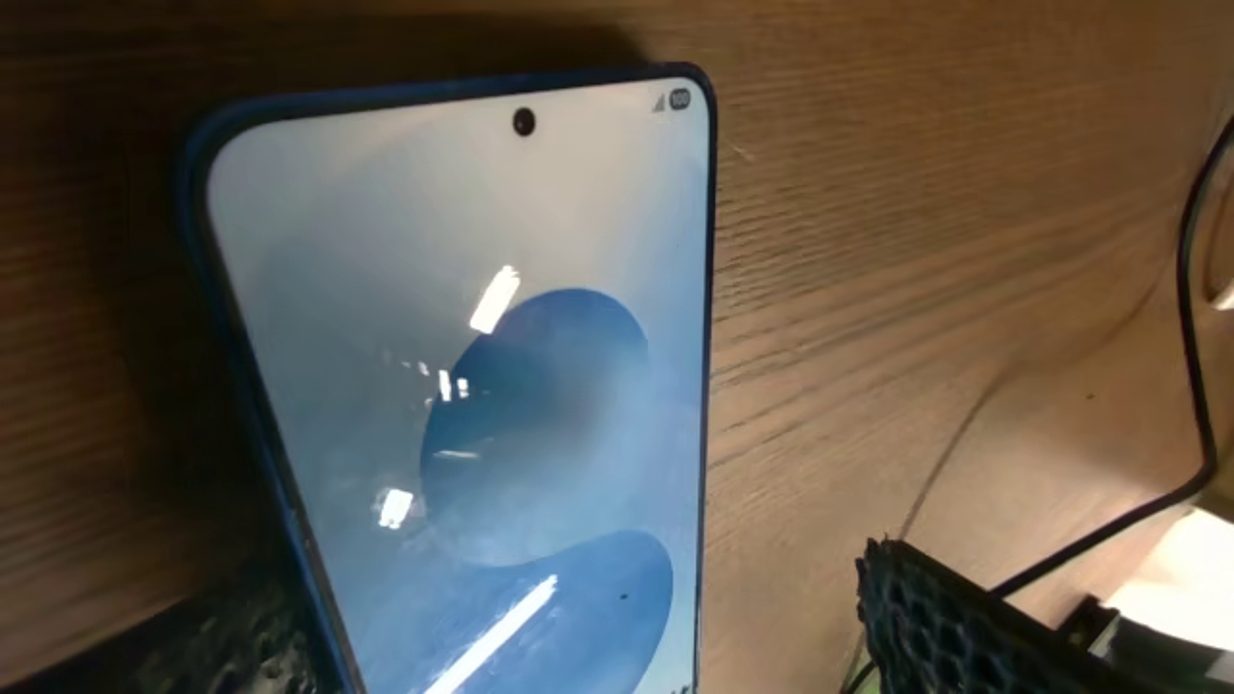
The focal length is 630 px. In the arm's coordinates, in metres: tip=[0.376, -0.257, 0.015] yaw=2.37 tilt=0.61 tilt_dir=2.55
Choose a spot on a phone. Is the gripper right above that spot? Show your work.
Phone: pixel (473, 502)
Spot straight below the gripper: (560, 518)
Gap right in the image ~ -0.015 m
Gap up in the image ~ 0.009 m
Image right, in the arm's axes = (cos(yaw), sin(yaw)) = (cos(2.37), sin(2.37)) = (-0.717, 0.697)
Image up, in the arm's axes = (-sin(yaw), cos(yaw)) = (-0.697, -0.717)
Move = gap right * image right + gap up * image up = -0.015 * (-0.717, 0.697) + 0.009 * (-0.697, -0.717) = (0.004, -0.017) m
New position = tip + move = (0.376, -0.257) + (0.004, -0.017) = (0.380, -0.274) m
Distance to move = sqrt(0.004**2 + (-0.017)**2) = 0.017 m
Lined up (within 0.02 m)? 0.017 < 0.02, so yes
